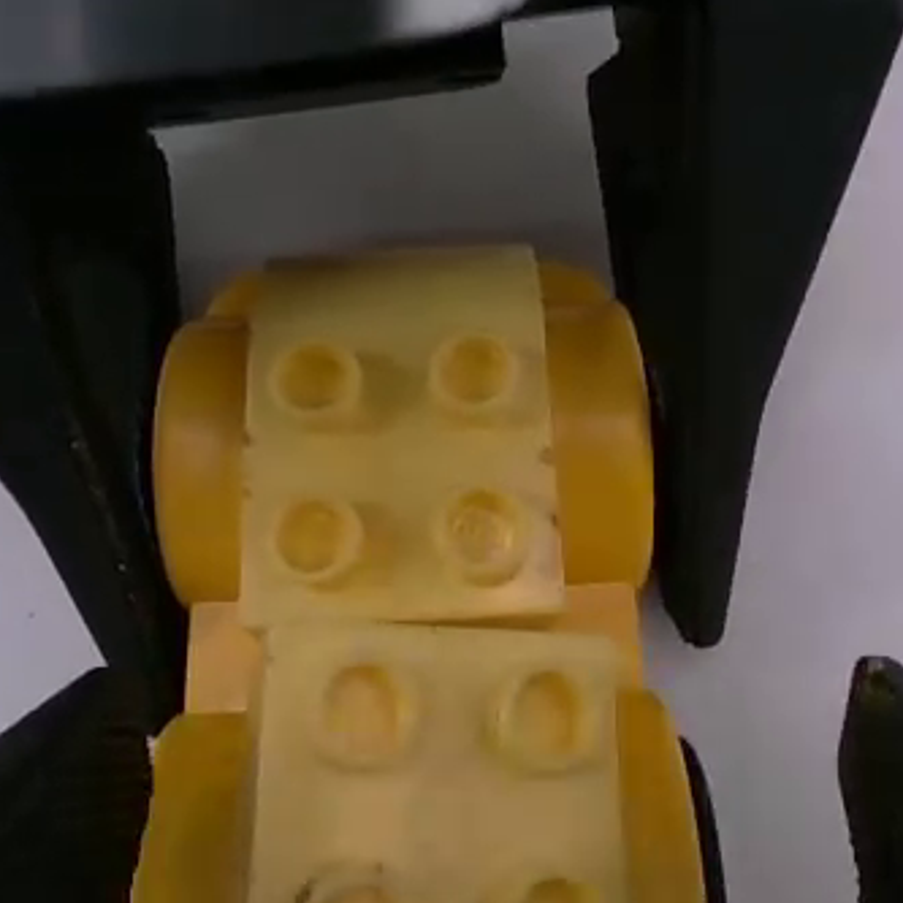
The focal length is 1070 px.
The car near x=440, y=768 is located 6mm from the end effector's fingertips.
